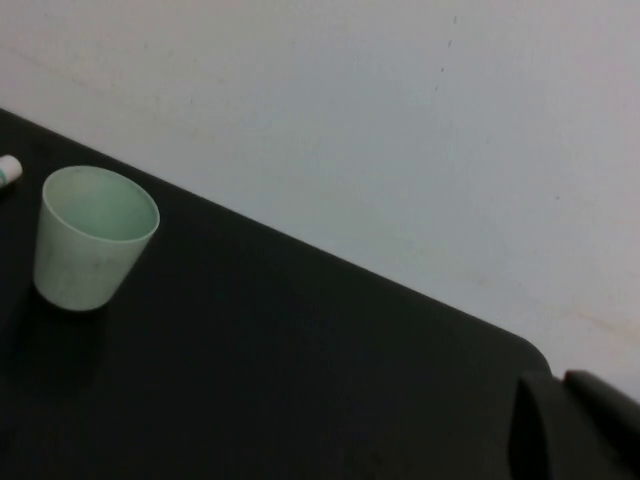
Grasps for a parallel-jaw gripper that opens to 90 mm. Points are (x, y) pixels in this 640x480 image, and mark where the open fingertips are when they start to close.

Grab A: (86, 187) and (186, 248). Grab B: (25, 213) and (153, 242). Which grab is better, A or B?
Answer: B

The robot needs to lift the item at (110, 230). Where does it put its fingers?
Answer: [[27, 210], [154, 251]]

